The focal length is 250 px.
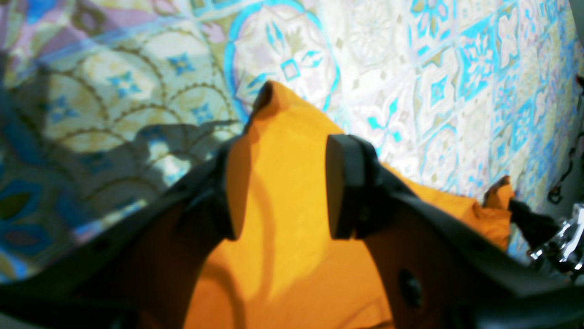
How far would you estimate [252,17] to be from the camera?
14.9 centimetres

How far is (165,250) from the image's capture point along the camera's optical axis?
0.229 feet

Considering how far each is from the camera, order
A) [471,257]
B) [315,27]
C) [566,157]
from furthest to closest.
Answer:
[566,157]
[315,27]
[471,257]

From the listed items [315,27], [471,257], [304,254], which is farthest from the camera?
[304,254]

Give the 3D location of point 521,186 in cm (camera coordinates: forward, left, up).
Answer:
(52.8, -48.5, -4.2)

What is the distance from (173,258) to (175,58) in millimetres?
107

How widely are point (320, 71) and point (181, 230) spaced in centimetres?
14.9

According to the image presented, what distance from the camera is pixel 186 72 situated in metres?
0.136

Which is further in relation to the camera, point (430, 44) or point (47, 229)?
point (430, 44)

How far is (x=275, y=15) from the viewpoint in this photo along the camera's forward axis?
0.156m

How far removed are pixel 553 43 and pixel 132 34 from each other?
682mm

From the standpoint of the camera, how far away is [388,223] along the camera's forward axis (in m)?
0.082

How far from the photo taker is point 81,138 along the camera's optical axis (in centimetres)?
11.9

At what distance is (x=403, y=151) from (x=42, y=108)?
10.74 inches

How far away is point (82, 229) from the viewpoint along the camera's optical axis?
12.8 cm

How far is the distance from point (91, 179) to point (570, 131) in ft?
3.575

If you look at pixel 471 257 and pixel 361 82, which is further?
pixel 361 82

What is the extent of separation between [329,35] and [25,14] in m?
0.161

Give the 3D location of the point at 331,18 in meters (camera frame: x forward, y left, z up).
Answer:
(0.177, -0.025, 0.106)

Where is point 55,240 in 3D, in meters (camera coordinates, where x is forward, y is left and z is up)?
(0.123, 0.121, -0.037)

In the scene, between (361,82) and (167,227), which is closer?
(167,227)

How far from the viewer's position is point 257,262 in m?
0.193

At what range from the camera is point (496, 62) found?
1.101ft
